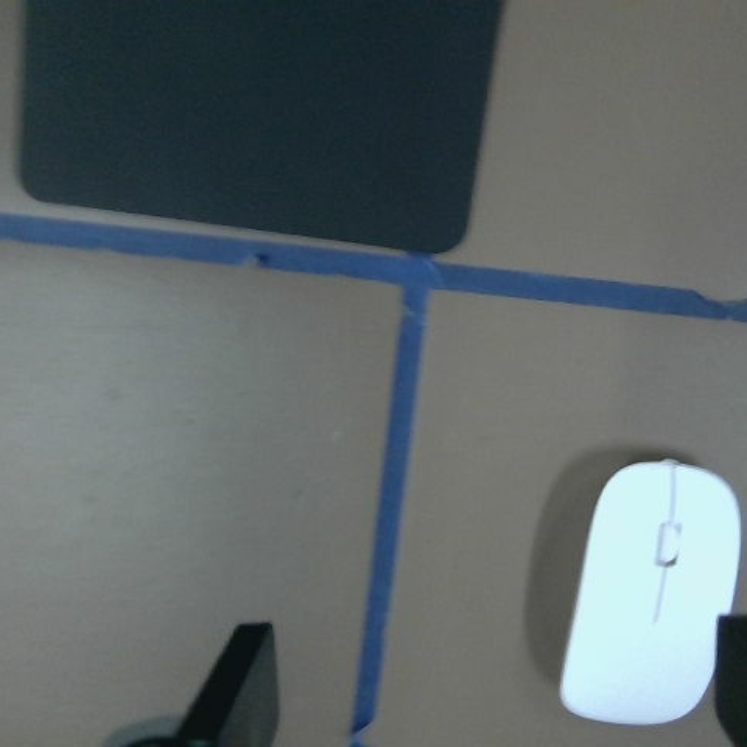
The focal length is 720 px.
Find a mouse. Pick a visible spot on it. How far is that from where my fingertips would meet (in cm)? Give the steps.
Where the fingertips would meet: pixel (490, 634), depth ≈ 16.0 cm
Mouse: pixel (663, 543), depth ≈ 28.5 cm
Ahead = object depth − fingertip depth = 28.5 − 16.0 = 12.5 cm
Right of the fingertips ≈ 7.7 cm
Down from the fingertips ≈ 0.9 cm
Distance = √(ahead² + right² + down²) = √(12.5² + 7.7² + 0.9²) = 14.7 cm
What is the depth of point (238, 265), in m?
0.269
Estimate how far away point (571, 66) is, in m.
0.249
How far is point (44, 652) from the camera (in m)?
0.313
